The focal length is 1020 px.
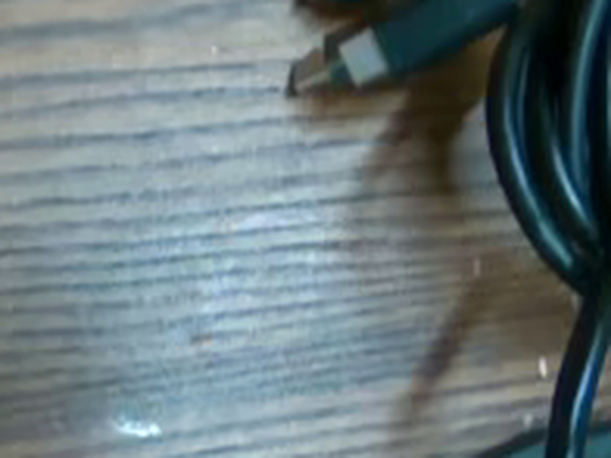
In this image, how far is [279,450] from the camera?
0.187 metres

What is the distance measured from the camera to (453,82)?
209 millimetres

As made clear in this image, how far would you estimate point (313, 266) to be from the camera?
0.639 ft

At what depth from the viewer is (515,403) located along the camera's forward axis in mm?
201

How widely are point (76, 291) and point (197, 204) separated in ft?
0.093

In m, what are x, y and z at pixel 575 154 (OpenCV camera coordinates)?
(0.041, -0.011, 0.171)

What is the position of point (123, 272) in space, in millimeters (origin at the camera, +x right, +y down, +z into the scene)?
(-34, 8, 185)

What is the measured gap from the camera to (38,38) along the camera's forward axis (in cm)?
18.9

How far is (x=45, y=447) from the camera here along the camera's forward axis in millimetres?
176

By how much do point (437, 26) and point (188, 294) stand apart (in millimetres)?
63

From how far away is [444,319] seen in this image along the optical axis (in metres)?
0.199

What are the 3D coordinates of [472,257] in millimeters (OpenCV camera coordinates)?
(31, 6, 203)

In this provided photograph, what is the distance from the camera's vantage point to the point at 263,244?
7.60 inches

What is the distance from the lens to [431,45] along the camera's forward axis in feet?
0.587

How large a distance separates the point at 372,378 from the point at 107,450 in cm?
5.1

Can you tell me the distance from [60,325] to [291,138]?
0.186 ft

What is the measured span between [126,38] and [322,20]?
38 millimetres
